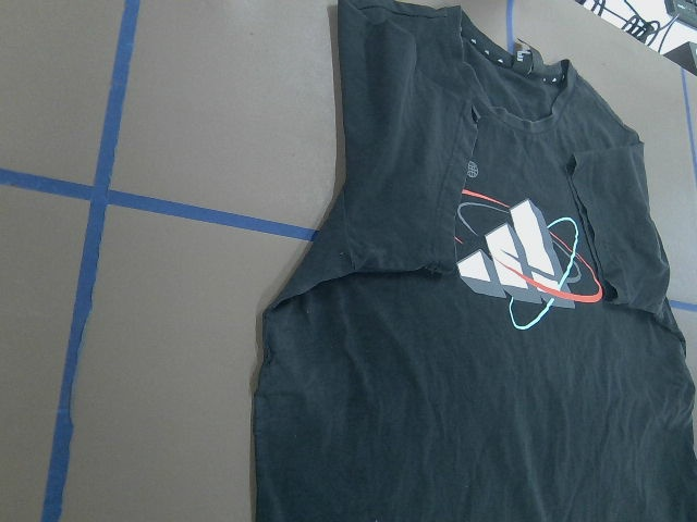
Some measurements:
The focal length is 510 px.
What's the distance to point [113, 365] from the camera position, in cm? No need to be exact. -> Roughly 32 cm.
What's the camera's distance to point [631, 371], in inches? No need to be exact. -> Roughly 23 in.
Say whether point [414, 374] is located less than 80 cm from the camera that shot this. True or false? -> True.
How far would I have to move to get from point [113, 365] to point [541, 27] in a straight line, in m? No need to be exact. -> Roughly 0.61 m.
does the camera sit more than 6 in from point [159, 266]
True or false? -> True.
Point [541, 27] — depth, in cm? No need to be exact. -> Roughly 63 cm.
